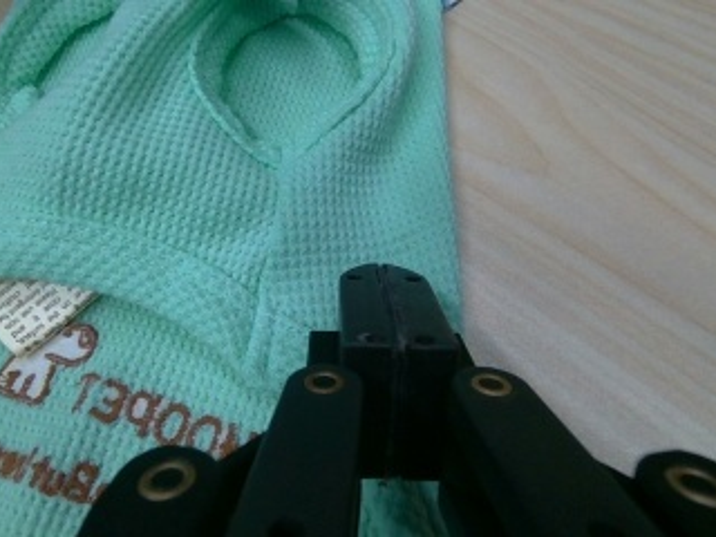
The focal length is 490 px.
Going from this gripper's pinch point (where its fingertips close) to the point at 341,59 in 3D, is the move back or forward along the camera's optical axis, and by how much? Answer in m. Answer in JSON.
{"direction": "forward", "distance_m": 0.028}

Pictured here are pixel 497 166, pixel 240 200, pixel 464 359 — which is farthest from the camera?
pixel 497 166

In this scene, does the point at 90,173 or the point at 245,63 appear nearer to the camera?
the point at 90,173

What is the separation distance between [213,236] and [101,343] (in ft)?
0.10

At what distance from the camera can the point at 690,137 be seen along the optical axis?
136 mm

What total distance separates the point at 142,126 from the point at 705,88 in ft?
0.50

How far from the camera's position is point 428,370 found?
0.07 m

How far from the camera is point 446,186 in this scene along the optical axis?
0.402 feet

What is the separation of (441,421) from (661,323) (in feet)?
0.24

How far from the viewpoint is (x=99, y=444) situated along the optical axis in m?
0.09

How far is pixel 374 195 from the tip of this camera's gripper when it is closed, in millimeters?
23

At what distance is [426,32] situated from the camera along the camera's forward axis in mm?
154

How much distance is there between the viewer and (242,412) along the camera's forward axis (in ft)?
0.29

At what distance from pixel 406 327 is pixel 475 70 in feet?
0.34

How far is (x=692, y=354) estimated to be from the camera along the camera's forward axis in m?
0.11

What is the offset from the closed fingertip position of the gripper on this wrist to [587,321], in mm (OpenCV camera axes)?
(51, 6, 4)

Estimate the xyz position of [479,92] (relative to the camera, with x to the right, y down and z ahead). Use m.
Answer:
(0.036, -0.052, 0.146)

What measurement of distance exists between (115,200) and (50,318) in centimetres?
2.7

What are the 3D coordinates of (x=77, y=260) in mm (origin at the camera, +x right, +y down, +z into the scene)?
(-56, -2, 93)

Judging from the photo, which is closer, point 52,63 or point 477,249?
point 477,249

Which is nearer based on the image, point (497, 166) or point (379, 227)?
point (379, 227)

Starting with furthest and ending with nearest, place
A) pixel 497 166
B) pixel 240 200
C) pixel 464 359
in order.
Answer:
pixel 497 166, pixel 240 200, pixel 464 359

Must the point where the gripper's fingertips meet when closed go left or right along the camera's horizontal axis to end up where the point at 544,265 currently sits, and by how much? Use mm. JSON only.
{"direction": "right", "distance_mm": 44}

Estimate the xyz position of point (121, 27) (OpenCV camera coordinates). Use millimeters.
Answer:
(-55, -56, 110)

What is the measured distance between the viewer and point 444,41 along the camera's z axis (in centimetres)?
15.5

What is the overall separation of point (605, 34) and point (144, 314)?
0.15 m

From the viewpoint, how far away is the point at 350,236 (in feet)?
0.35
